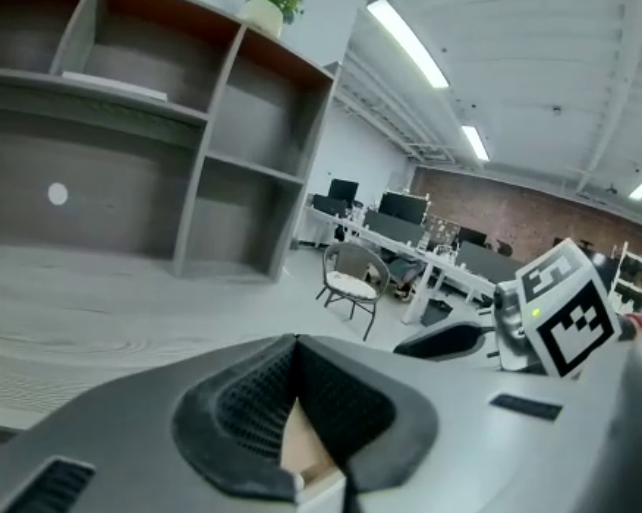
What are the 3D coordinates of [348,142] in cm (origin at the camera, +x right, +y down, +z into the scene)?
(54.5, -209.2, 378.4)

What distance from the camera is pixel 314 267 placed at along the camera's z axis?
322.9cm

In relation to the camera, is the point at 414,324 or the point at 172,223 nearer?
the point at 172,223

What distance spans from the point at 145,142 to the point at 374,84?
321.0 cm

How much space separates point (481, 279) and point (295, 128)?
2.034m

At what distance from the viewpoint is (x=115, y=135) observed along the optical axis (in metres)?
0.304

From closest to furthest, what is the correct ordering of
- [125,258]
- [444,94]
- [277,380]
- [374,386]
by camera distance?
[374,386] → [277,380] → [125,258] → [444,94]

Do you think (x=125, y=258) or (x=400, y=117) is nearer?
(x=125, y=258)

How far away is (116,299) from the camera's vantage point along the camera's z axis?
10.83 inches

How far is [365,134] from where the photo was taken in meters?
3.935

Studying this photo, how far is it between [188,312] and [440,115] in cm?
408.5

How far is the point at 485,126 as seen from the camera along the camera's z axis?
9.062 feet

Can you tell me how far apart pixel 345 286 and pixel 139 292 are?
4.646ft

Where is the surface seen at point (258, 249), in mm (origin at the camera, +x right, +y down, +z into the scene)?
(-184, -18, 636)

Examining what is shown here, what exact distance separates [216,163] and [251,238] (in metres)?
0.231

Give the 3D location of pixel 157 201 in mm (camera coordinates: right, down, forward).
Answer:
(-379, -122, 420)

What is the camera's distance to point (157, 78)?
0.304 meters

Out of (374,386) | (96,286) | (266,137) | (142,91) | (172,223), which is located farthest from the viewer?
(266,137)

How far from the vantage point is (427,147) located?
4.228 m

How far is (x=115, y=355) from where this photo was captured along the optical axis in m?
0.196

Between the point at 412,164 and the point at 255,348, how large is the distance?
5914 mm

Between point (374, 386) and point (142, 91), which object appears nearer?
point (374, 386)

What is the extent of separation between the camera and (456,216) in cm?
454.9
